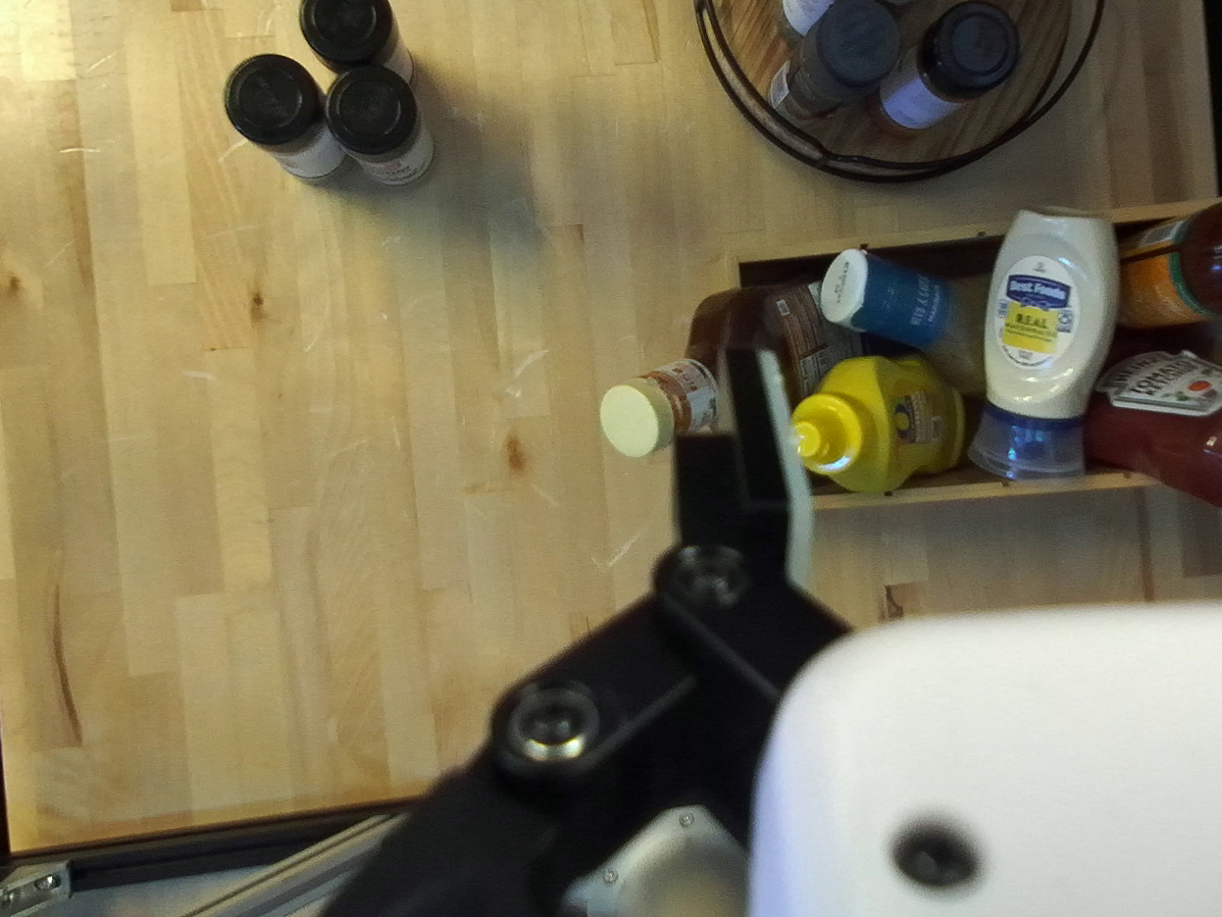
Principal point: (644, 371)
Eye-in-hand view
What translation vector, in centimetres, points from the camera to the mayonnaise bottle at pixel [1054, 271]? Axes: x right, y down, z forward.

(20.2, -4.9, 50.9)

